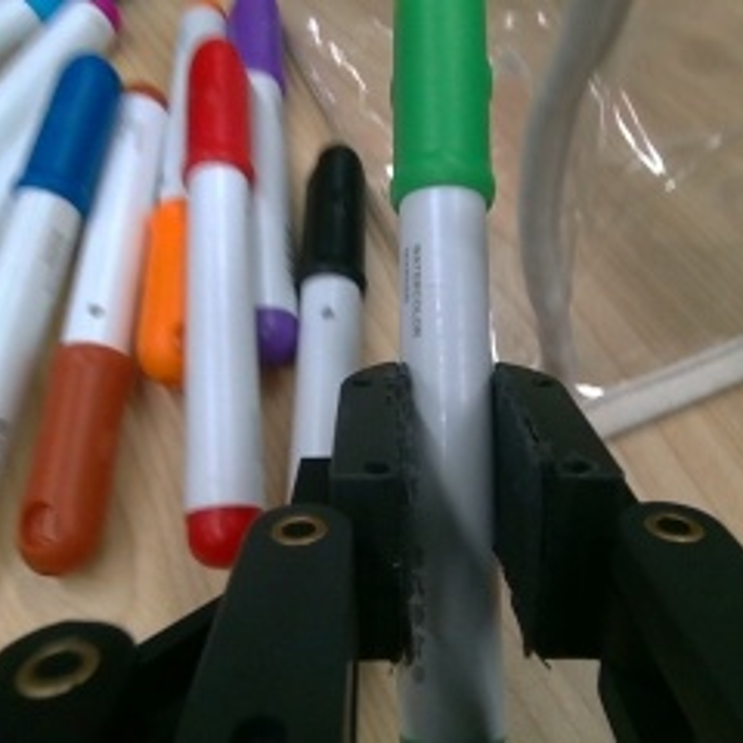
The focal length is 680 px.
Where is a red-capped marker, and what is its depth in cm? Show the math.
Pixel: (221, 469)
Opposite edges: (190, 303), (252, 303)
Span in pixels = 252 - 190 = 62 px
Physical span ≈ 1.3 cm
Distance = focal length · physical span / span in pixels = 680 · 1.3 / 62 = 14.3 cm
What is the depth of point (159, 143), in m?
0.181
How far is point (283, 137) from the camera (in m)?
0.186
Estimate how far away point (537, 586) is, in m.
0.076
